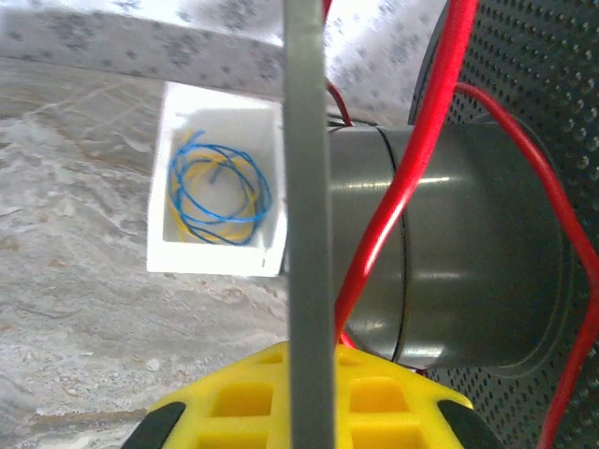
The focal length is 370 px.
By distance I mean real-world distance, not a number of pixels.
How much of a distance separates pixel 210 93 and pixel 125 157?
11.9 centimetres

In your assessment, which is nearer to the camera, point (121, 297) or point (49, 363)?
point (49, 363)

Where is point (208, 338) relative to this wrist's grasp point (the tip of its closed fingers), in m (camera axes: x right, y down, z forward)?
(-0.091, 0.071, 0.251)

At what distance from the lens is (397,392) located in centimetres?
6.9

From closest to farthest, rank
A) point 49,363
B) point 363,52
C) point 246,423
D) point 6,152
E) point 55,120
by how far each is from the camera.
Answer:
point 246,423 < point 49,363 < point 6,152 < point 55,120 < point 363,52

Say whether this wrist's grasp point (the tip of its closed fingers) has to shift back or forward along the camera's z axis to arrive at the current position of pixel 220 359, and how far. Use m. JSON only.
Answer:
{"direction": "forward", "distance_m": 0.246}

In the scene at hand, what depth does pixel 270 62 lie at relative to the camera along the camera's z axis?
0.488m

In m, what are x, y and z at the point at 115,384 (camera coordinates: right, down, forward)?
(-0.157, 0.133, 0.302)

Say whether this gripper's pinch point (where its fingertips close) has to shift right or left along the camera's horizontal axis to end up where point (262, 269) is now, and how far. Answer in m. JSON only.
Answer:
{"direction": "left", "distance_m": 0.042}

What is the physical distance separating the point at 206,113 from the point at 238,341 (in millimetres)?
232

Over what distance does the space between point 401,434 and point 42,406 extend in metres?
0.329

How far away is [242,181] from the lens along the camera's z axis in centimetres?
42.1

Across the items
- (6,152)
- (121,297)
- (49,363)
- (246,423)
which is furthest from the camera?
(6,152)

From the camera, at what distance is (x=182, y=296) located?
35.3 centimetres

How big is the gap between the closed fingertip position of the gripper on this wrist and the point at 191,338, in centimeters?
27.6

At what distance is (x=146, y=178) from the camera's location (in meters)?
0.395

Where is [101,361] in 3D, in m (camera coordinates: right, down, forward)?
(-0.171, 0.115, 0.307)

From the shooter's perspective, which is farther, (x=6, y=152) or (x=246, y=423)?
(x=6, y=152)

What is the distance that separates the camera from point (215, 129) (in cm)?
39.9

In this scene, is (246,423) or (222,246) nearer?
(246,423)

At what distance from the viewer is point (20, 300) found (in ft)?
1.005

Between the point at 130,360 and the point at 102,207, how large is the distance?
0.153 meters

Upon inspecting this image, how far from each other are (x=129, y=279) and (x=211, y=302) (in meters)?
0.079

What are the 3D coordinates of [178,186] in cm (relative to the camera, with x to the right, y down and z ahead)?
(-12.7, -3.9, 36.9)

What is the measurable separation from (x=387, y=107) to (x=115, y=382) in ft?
1.742

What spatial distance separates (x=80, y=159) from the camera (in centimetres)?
38.0

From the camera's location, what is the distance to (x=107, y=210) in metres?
0.365
